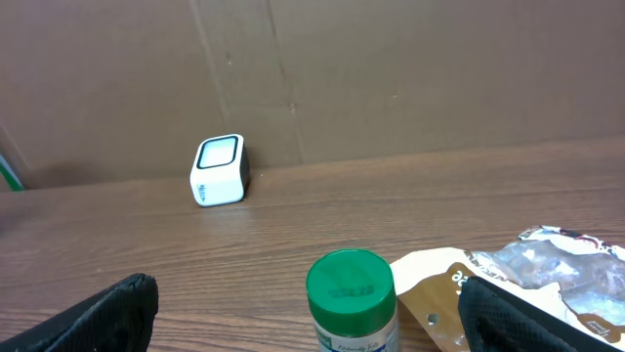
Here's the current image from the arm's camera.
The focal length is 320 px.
The lateral and vertical move bringing the gripper in line with the green lid is one inch to the right and four inches down.
Along the camera's viewing axis, the green lid is eight inches out.
